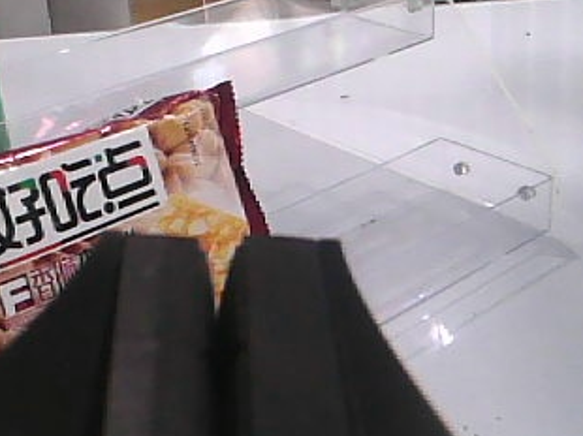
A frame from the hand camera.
The 3D distance between the surface at column 83, row 269 and the surface at column 277, row 393 comes to 3 centimeters.
Relative to the camera, the surface at column 277, row 393 sits at a depth of 9 centimeters.
The surface at column 32, row 339 and the surface at column 580, row 241 sit about 45 centimeters from each other.
The surface at column 495, row 374 and the surface at column 550, row 200 sit about 16 centimeters from each other.
Of the surface at column 262, row 369 and the surface at column 495, row 374, the one sitting further away is the surface at column 495, row 374.
The estimated depth of the surface at column 83, row 269 from the camera is 11 centimeters.
